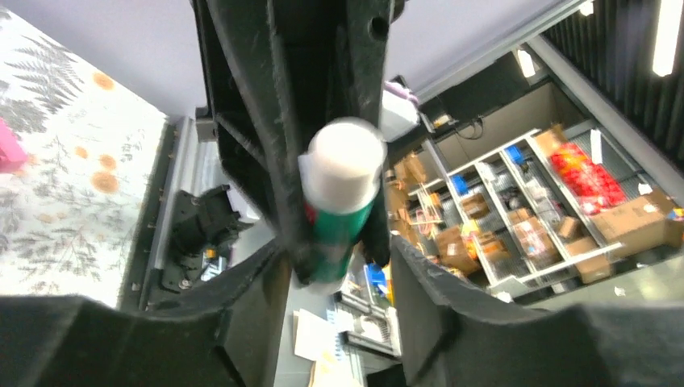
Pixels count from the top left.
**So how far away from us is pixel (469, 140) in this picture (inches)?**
About 178.8in.

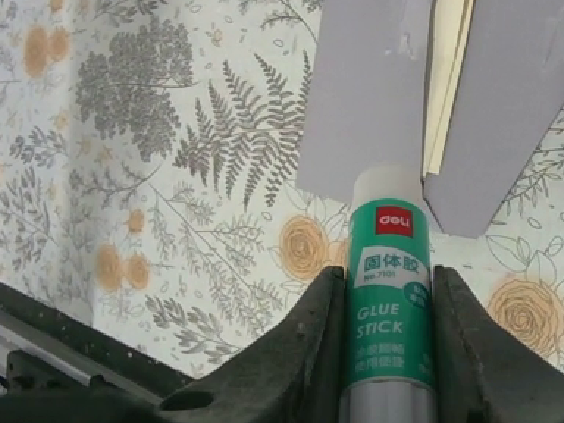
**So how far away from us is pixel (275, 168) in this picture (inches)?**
About 16.1in.

